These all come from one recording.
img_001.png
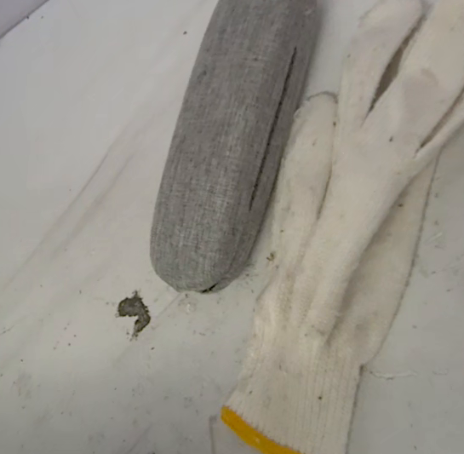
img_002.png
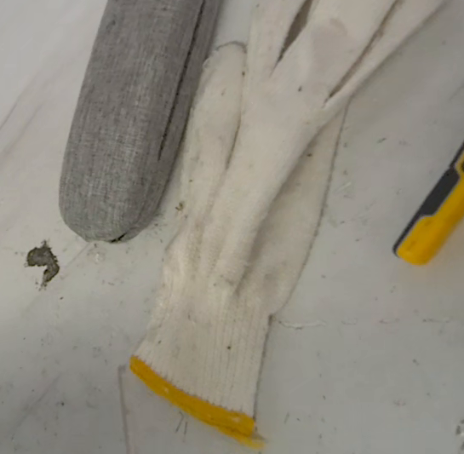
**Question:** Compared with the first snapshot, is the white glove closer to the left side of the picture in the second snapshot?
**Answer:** yes

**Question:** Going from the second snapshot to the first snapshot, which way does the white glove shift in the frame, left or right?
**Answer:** right

